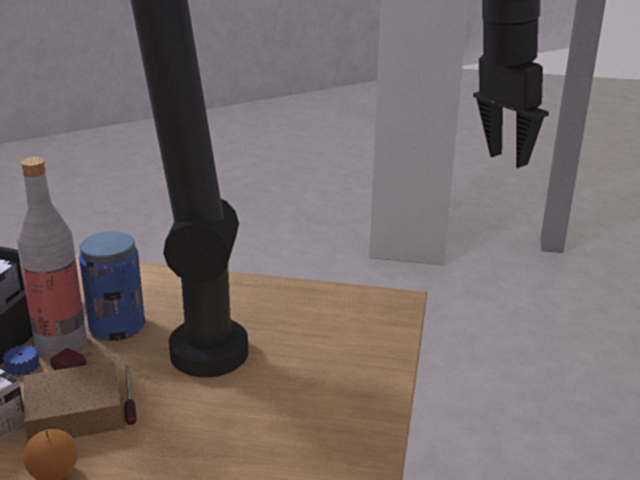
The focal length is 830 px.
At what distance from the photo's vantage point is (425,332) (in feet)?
8.678

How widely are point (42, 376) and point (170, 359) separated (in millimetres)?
184

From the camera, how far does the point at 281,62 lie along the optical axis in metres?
4.688

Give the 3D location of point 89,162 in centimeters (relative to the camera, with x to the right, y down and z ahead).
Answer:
(-107.4, -36.1, 386.4)

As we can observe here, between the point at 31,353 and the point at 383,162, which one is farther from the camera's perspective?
the point at 383,162

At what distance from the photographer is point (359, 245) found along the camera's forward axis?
10.385 ft

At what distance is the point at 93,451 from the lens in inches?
41.69

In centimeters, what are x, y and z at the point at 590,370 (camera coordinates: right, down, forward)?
(80.8, 39.0, 247.7)

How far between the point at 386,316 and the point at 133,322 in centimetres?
40.2

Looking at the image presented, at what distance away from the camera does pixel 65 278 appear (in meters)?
1.186

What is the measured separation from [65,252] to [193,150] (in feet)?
0.859

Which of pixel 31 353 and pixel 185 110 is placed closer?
pixel 185 110

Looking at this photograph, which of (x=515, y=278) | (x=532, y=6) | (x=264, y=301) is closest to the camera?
(x=532, y=6)

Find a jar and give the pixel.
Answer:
[112,285]

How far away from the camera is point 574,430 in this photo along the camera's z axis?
2.236 metres

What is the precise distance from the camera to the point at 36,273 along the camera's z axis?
1166 mm

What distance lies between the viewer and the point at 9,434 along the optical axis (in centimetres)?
108.1

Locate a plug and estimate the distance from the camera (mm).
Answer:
(69,359), 1192 mm

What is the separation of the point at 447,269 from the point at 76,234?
4.685 ft
